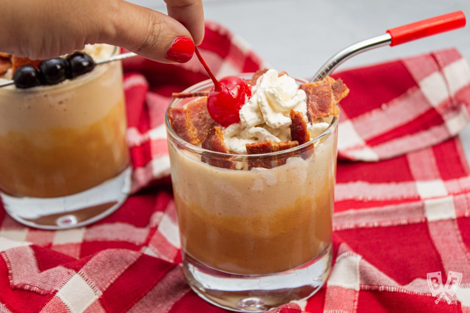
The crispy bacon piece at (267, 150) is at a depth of 38.0 cm.
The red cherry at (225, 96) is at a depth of 39.4 cm.
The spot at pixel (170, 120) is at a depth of 41.6 cm.
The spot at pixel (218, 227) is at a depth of 40.7 cm.
